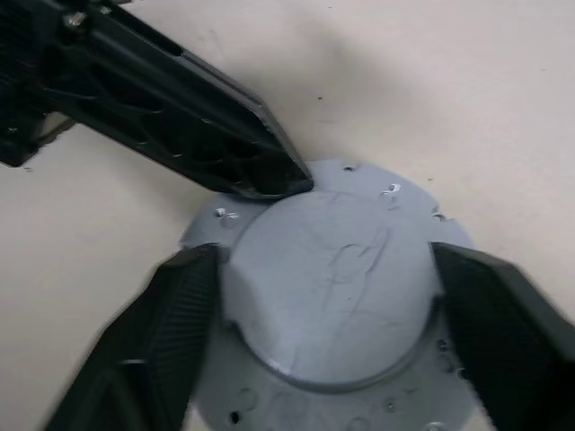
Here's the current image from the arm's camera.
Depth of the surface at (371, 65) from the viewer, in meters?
0.187
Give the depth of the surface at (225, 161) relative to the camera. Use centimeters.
10.3
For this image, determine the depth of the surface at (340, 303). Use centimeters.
8.9
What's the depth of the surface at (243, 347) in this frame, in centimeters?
8.7
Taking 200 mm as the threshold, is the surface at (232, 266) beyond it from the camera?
No
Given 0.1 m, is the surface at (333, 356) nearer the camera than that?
Yes
